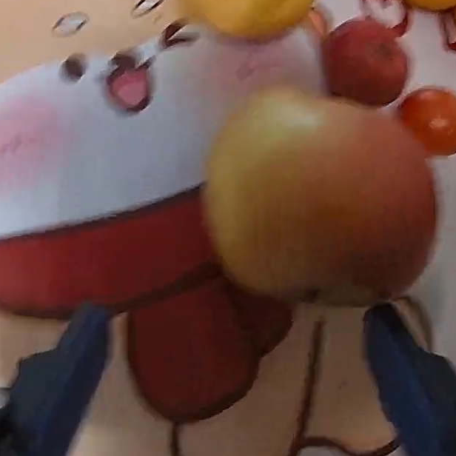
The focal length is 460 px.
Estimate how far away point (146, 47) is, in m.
0.161
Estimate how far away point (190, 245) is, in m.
0.149
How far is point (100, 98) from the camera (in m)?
0.152
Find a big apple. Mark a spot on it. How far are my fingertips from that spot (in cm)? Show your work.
Where the fingertips would meet: pixel (230, 314), depth ≈ 13.1 cm
Big apple: pixel (320, 198), depth ≈ 10.1 cm
Forward = object depth - fingertip depth = 10.1 - 13.1 = -3.0 cm
Right of the fingertips ≈ 2.0 cm
Down from the fingertips ≈ -3.4 cm
Total distance = sqrt(forward^2 + right^2 + down^2) = sqrt((-3.0)^2 + 2.0^2 + (-3.4)^2) = 5.0 cm
